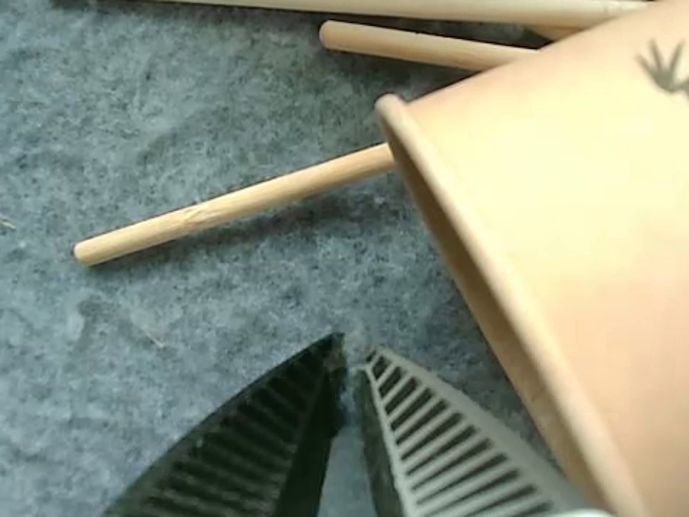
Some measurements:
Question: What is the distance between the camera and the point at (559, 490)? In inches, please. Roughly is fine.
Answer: 3

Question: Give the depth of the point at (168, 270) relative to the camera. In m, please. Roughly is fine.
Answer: 0.14

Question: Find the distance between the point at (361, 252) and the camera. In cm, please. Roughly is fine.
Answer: 14

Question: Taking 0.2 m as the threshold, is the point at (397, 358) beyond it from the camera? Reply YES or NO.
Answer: NO.

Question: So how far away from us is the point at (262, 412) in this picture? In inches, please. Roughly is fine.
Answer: 4

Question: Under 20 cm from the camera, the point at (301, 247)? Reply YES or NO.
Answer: YES.

